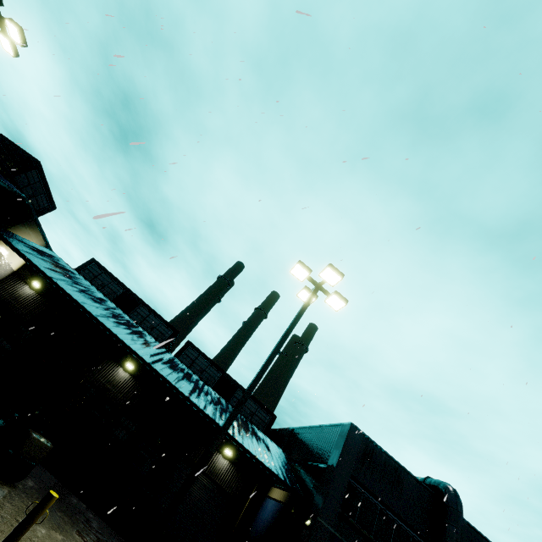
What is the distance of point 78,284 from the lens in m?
18.6

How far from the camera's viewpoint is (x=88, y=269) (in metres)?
25.2

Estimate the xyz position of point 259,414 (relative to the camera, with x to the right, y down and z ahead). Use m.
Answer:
(-1.04, 13.12, 24.77)

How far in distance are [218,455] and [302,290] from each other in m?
15.8

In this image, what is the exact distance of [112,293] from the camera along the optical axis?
2500 centimetres

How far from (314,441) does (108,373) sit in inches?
601

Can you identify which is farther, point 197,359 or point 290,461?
point 197,359

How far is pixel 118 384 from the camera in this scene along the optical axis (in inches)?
754

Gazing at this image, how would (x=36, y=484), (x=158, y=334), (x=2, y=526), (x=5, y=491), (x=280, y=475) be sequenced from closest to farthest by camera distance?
(x=2, y=526), (x=5, y=491), (x=36, y=484), (x=280, y=475), (x=158, y=334)

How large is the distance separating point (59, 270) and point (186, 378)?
11204mm

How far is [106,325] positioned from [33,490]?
7.76m

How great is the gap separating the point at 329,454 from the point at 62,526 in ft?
43.7

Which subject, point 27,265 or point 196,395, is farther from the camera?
point 27,265

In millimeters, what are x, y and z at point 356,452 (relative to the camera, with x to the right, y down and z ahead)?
(4929, 10521, 15695)

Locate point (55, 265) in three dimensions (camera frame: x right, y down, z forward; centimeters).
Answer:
(-1476, -38, 1856)

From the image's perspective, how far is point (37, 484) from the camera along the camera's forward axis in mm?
9617

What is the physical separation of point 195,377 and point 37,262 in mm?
12705

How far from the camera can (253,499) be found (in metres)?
18.8

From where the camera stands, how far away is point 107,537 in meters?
10.4

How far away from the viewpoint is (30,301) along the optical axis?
19.6m

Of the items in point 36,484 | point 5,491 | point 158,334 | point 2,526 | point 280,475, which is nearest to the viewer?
point 2,526

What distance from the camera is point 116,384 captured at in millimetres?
19125

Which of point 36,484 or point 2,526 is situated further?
point 36,484
